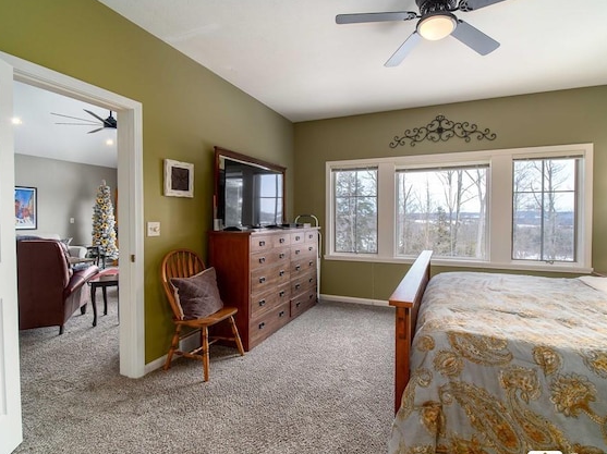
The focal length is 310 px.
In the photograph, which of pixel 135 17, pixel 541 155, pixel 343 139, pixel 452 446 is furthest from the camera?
pixel 343 139

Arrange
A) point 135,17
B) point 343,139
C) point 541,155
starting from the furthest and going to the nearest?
point 343,139 → point 541,155 → point 135,17

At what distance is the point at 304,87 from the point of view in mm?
3485

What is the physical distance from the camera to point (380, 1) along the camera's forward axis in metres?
2.05

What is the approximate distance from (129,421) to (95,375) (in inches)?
32.4

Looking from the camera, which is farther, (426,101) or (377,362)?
(426,101)

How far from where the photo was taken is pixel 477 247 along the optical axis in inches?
152

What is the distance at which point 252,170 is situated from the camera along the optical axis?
3.54 metres

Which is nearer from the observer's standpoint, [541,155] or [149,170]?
[149,170]

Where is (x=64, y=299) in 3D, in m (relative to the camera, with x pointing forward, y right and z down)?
(3.37, -2.50, 0.77)

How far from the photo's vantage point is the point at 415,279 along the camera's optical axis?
1.94 m

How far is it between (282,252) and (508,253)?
9.00 ft

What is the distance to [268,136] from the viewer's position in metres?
4.16

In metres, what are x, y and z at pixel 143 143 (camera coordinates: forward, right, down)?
(2.48, -1.25, -0.66)

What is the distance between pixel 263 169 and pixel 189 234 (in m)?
1.25

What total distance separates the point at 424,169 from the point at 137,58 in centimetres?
343

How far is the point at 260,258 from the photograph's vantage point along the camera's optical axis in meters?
3.10

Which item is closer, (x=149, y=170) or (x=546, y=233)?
(x=149, y=170)

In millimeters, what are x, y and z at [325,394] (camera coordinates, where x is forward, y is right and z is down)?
(2205, 163, 1202)

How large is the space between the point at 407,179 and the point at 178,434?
375 cm

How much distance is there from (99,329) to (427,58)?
4.44m

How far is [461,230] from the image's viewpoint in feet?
12.9

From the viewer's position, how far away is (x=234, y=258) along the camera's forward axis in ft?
9.79
